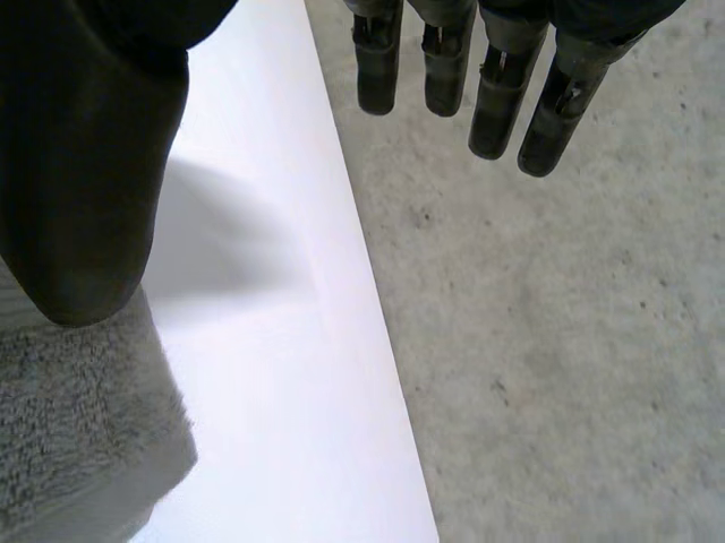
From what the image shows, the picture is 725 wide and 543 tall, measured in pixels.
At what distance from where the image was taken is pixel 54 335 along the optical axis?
148 millimetres

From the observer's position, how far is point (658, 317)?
43.2 centimetres

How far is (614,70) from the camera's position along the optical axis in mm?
444

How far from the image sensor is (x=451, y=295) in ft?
1.637

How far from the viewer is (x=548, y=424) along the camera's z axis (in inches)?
18.34

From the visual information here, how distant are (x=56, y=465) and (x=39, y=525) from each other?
1.6 cm

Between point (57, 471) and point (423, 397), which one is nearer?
point (57, 471)

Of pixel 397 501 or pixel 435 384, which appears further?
pixel 435 384

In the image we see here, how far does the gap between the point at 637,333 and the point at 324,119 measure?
398mm

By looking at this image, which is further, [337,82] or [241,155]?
[337,82]

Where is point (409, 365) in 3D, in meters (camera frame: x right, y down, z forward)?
(0.059, 0.113, 0.515)

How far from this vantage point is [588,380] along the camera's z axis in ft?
1.487

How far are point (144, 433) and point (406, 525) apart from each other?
0.332m

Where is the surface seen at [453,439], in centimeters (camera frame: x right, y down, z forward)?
(10.7, 19.3, 49.9)

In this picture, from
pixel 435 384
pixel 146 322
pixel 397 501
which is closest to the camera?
pixel 146 322

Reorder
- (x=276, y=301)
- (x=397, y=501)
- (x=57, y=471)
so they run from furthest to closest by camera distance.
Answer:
(x=397, y=501) → (x=276, y=301) → (x=57, y=471)

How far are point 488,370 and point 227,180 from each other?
349mm

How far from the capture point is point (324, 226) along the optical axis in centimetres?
41.4

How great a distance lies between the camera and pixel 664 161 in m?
0.430

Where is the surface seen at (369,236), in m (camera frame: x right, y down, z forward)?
(0.013, -0.036, 0.529)

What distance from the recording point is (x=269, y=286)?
0.288 metres

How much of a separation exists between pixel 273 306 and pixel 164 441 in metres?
0.118

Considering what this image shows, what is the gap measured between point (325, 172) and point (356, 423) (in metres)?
0.248
